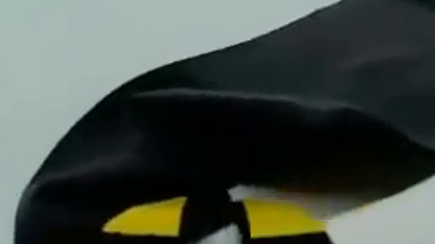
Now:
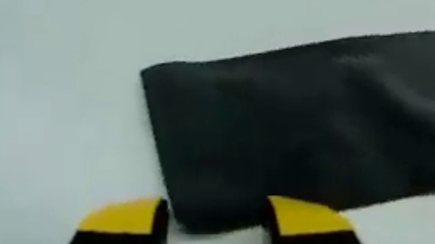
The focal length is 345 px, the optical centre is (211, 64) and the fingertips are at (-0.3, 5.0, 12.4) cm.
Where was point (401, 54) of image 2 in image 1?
[237, 69]
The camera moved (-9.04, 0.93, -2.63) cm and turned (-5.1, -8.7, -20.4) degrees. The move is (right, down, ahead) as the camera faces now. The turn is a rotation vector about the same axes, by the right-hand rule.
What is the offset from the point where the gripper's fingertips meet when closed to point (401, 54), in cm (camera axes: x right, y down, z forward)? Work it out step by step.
In image 1: (237, 69)
Lens distortion: too large to triangulate
Depth by eye ≈ 19.6 cm
Right of the camera ≈ 12.1 cm
Down from the camera ≈ -0.7 cm
Offset = (right, down, depth) - fingertips = (12.1, -0.7, 19.6) - (-0.3, 5.0, 12.4) = (12.4, -5.7, 7.2) cm
Would the fingertips close on that exact spot? no
